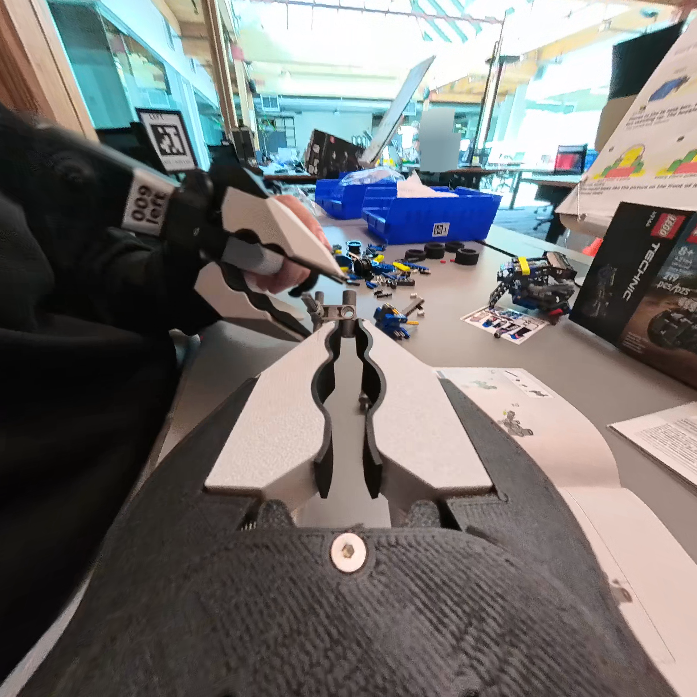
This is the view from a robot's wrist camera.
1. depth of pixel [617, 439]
The depth is 22.3 cm.
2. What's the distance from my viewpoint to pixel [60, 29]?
It's 343.0 cm away.
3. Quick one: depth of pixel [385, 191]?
It's roughly 82.4 cm from the lens.
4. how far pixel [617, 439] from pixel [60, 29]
613.6 cm or so.
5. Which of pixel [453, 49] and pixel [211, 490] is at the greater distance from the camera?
The farther one is pixel [453, 49].
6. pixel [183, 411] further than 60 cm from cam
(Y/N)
N
